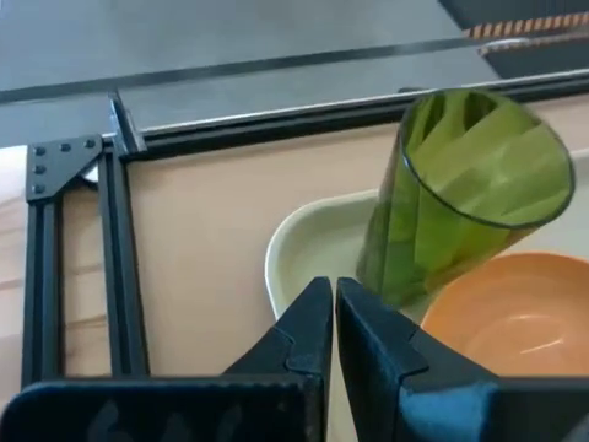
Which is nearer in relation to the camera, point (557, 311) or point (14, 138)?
point (557, 311)

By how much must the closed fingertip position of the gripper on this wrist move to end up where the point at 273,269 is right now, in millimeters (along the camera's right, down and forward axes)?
(-30, 23, 242)

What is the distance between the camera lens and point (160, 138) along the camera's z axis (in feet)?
1.397

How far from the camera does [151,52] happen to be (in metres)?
1.939

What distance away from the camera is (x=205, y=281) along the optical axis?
0.362m

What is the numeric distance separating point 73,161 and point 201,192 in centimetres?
13.0

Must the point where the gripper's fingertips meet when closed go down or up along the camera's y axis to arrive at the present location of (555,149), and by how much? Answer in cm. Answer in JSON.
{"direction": "up", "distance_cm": 5.9}

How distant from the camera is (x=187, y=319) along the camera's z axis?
13.56 inches

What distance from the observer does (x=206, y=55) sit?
197.6cm

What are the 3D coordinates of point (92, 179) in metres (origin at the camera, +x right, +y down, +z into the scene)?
(-0.200, -0.041, 0.394)

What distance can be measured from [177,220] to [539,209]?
0.307m

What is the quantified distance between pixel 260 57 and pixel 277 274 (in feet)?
6.191

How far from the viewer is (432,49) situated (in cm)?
219.2

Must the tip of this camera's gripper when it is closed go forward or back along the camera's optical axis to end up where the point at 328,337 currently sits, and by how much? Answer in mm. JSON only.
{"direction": "back", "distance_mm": 36}

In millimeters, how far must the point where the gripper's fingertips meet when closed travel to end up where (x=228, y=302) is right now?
259

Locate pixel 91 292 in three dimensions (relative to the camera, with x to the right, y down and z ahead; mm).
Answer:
(-176, 62, 343)

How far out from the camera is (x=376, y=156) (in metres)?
0.450

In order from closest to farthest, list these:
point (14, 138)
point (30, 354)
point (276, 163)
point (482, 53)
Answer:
point (30, 354) → point (276, 163) → point (14, 138) → point (482, 53)

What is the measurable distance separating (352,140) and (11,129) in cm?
170.3

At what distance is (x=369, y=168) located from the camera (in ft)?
1.446

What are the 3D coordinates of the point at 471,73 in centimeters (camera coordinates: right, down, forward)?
(95.7, -79.8, 213.2)

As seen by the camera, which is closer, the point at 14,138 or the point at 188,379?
the point at 188,379

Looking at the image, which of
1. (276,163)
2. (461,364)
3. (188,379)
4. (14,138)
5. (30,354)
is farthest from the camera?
(14,138)

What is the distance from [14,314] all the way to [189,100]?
1627 millimetres

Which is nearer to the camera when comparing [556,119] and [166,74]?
[556,119]

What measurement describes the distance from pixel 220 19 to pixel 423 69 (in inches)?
44.30

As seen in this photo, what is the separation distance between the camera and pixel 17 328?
1.063 feet
